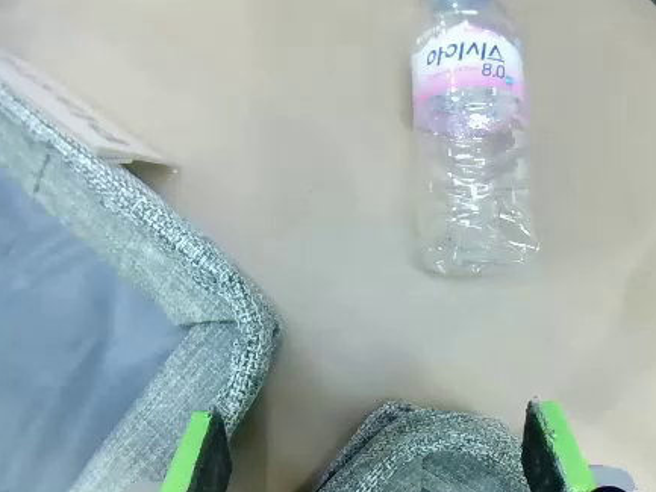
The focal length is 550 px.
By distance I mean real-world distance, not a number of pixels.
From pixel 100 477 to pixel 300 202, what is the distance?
16.2cm

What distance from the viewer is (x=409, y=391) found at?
0.839ft

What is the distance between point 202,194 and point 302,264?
2.37 inches

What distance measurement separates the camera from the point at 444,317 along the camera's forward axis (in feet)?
0.86

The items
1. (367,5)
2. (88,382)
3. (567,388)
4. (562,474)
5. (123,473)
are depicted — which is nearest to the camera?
(562,474)

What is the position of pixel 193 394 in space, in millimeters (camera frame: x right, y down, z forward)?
(-56, 61, 217)

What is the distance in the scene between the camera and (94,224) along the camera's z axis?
0.23m

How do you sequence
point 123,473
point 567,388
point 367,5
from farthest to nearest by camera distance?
point 367,5 > point 567,388 > point 123,473

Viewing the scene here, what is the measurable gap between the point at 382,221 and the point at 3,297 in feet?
0.64

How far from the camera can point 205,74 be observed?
277 millimetres

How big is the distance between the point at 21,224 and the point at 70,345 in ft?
0.22

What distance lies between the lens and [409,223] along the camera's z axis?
0.890 ft

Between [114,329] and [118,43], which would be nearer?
[114,329]

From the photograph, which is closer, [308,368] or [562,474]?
[562,474]

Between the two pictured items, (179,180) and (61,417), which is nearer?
(61,417)

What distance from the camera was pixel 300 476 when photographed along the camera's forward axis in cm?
24.4

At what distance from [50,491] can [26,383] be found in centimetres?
5.3

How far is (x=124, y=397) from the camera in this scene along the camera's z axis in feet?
0.77

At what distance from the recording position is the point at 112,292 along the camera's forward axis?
0.25 m

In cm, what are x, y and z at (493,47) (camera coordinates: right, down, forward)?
(7.5, -9.2, 23.5)

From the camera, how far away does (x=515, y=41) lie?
24.7cm

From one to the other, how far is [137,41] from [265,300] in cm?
15.9

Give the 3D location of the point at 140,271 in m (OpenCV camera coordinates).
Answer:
(-0.082, 0.011, 0.230)
